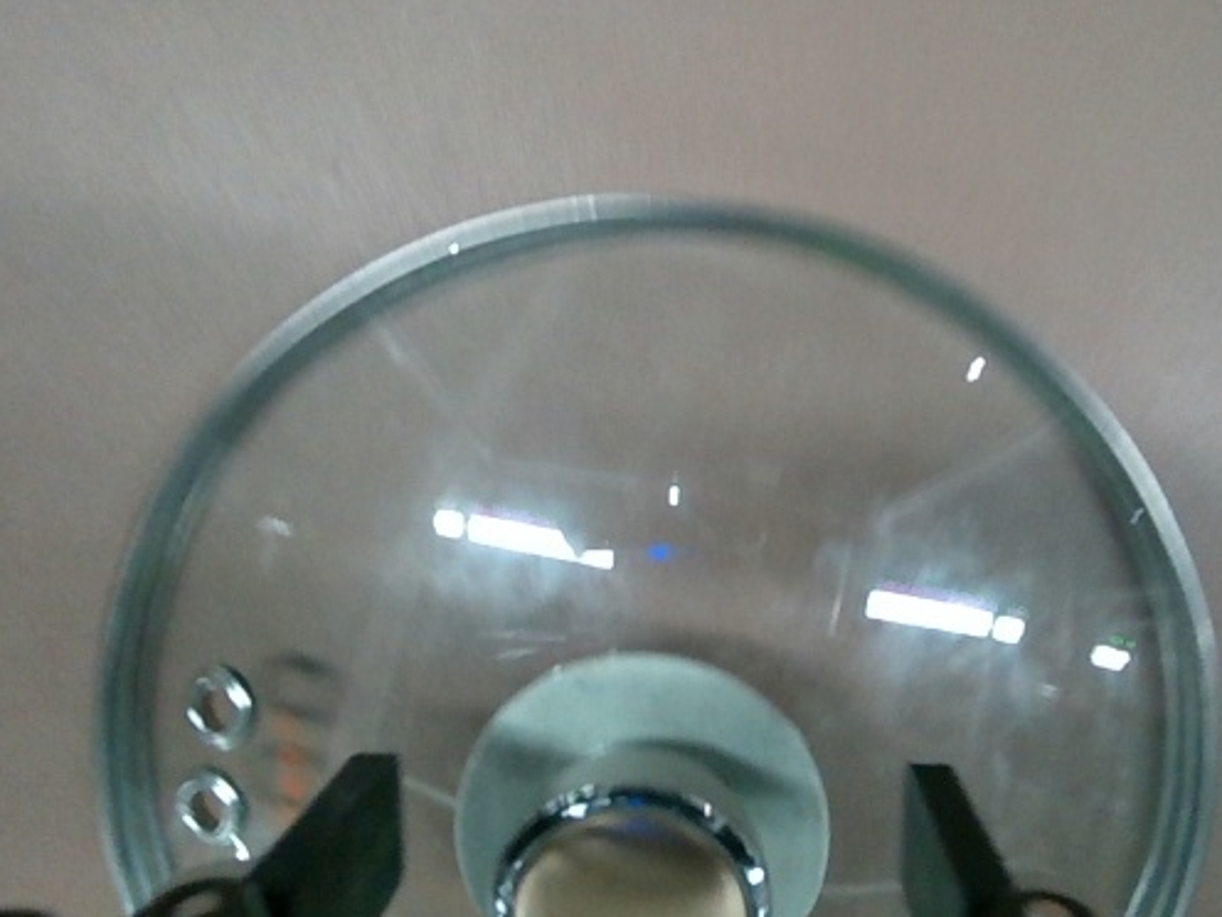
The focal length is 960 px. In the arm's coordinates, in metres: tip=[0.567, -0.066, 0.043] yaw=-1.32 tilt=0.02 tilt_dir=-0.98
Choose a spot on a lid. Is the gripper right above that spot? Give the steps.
Lid: pixel (582, 432)
Where the gripper would land: (652, 822)
Offset right in the picture: about -0.015 m
Offset up in the picture: about 0.066 m
Picture right, in the arm's axes = (cos(yaw), sin(yaw)) = (cos(-1.32), sin(-1.32)) = (0.248, -0.969)
Picture up, in the arm's axes = (-sin(yaw), cos(yaw)) = (0.969, 0.248)
Move = offset right * picture right + offset up * picture up = -0.015 * (0.248, -0.969) + 0.066 * (0.969, 0.248) = (0.060, 0.031) m
New position = tip + move = (0.567, -0.066) + (0.060, 0.031) = (0.627, -0.035) m
Distance to move = sqrt(0.060^2 + 0.031^2) = 0.068 m
Lined up (within 0.02 m)? 0.068 >= 0.02, so no
